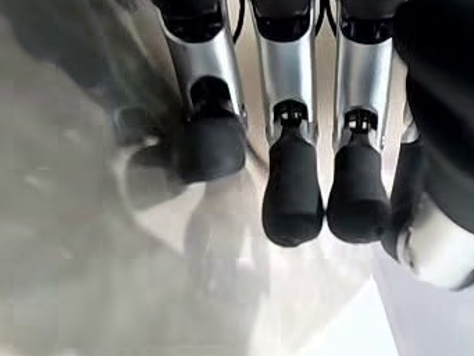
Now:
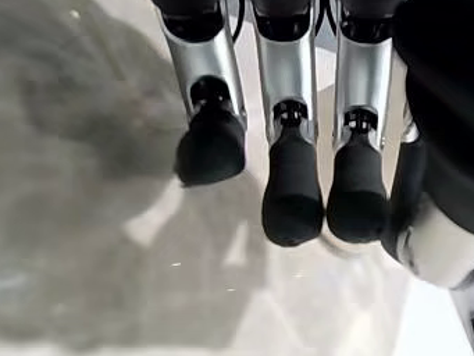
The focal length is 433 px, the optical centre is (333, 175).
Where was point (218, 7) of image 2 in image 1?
on the gripper
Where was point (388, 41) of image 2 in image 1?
on the gripper
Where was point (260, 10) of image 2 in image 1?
on the gripper
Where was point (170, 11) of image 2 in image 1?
on the gripper
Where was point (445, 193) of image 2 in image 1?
on the gripper
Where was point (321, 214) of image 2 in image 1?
on the gripper
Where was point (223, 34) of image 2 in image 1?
on the gripper
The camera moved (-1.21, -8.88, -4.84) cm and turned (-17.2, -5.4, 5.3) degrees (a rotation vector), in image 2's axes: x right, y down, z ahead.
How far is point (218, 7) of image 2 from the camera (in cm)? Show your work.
Match in image 1: it moves with the camera, so can't triangulate
Depth by eye ≈ 12.0 cm
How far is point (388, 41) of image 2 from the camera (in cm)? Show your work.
Match in image 1: it moves with the camera, so can't triangulate
Depth by eye ≈ 12.5 cm
